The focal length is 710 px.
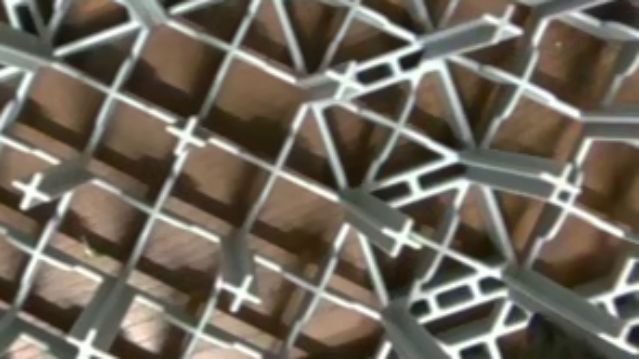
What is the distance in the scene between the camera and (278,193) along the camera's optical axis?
316mm

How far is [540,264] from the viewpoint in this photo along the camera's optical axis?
0.333m

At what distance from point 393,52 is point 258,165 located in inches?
2.96

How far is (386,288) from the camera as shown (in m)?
0.323

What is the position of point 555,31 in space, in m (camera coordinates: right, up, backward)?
(0.100, 0.065, -0.324)

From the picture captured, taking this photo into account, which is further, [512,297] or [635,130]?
[512,297]

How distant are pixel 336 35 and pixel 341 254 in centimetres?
9.6

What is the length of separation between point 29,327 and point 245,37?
0.159 m

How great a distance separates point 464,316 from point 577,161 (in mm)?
82

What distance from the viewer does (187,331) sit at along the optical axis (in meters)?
0.316

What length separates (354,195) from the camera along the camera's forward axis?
299 millimetres

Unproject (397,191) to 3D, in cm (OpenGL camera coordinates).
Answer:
(3.2, -0.5, -31.5)

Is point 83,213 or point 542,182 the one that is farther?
point 83,213

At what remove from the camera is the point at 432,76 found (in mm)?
313

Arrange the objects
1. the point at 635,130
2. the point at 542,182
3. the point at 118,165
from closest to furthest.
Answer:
the point at 542,182 < the point at 635,130 < the point at 118,165

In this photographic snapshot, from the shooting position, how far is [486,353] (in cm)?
32.4

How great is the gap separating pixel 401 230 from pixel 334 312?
88 mm

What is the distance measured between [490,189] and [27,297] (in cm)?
20.1

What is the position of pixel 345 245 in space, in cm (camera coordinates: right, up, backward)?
(1.0, -2.9, -32.0)

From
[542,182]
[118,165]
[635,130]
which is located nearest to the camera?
[542,182]

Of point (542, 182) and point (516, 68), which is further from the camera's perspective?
point (516, 68)

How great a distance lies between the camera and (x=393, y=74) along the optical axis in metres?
0.305

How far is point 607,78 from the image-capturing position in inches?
12.62
